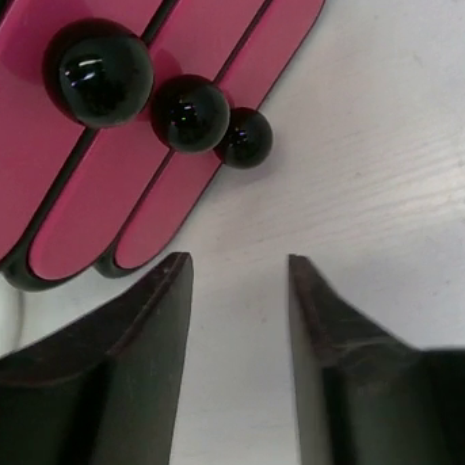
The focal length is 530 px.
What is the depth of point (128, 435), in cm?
8.5
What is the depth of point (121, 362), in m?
0.081
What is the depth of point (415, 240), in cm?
26.8
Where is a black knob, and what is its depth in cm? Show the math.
Pixel: (96, 61)
Endpoints: (51, 41), (145, 104)
Apparent span = √((145 − 51)² + (104 − 41)²) = 113 px
Physical span ≈ 3.0 cm
Distance = focal length × physical span ÷ apparent span = 530 × 3.0 ÷ 113 = 14.1 cm
